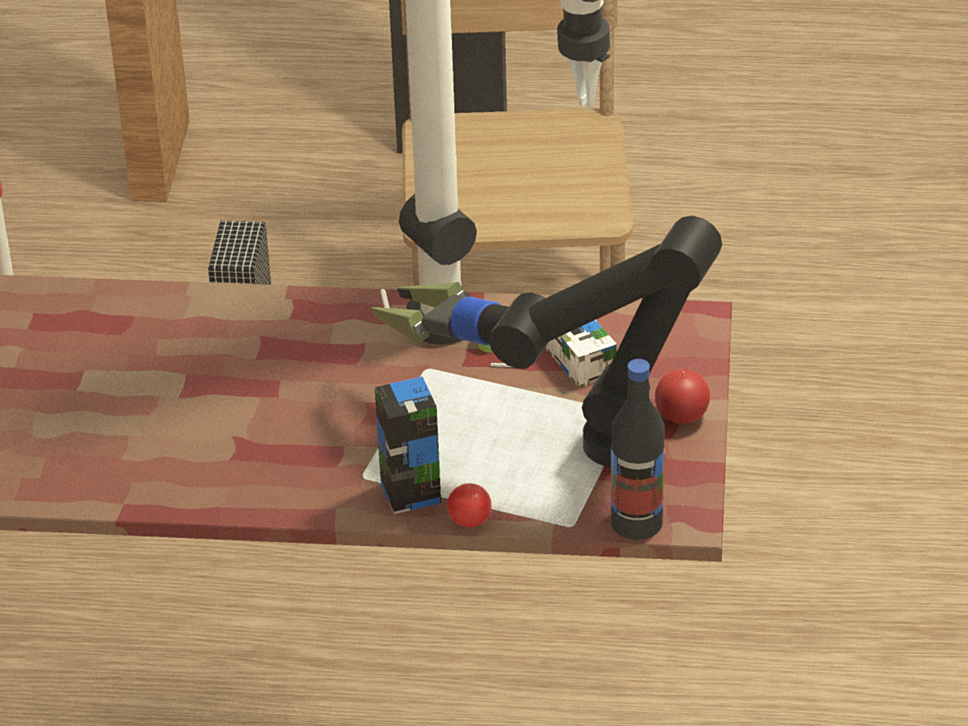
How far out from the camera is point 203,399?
4.551 metres

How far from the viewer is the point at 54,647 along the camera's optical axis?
17.814ft

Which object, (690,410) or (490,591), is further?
(490,591)

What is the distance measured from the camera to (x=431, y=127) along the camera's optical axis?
4.391m

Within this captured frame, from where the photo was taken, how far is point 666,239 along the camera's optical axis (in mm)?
4130

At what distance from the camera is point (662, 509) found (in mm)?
4290

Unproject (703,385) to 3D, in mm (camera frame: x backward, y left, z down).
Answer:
(-4447, -332, 35)

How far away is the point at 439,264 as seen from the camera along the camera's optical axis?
4.559 metres

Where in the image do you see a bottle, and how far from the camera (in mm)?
(637, 461), 4188 mm

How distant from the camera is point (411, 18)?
4277mm

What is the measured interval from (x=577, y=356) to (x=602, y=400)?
0.188 metres

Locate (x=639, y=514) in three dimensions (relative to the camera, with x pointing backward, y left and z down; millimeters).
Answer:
(-4255, -225, 219)

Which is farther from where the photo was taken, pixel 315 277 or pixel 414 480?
pixel 315 277

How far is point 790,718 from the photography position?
5249 millimetres

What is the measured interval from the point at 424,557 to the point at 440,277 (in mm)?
1128

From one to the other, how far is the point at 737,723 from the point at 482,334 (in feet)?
4.173

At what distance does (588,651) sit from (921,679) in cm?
60.5

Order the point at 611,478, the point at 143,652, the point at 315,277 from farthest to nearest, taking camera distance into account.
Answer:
the point at 315,277 → the point at 143,652 → the point at 611,478
